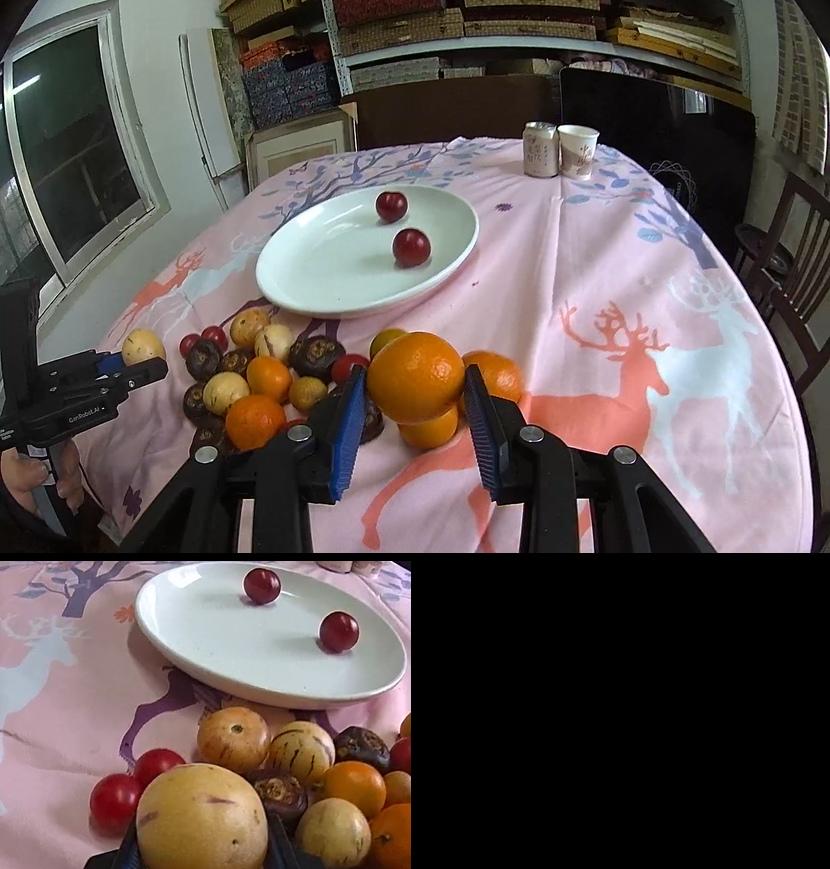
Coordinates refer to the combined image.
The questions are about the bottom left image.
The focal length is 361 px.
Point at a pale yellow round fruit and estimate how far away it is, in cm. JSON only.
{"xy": [201, 828], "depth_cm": 9.2}
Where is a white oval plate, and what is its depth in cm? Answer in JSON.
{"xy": [210, 644], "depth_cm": 31.1}
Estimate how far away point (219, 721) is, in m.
0.210
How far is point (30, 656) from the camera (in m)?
0.278
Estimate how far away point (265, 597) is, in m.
0.367
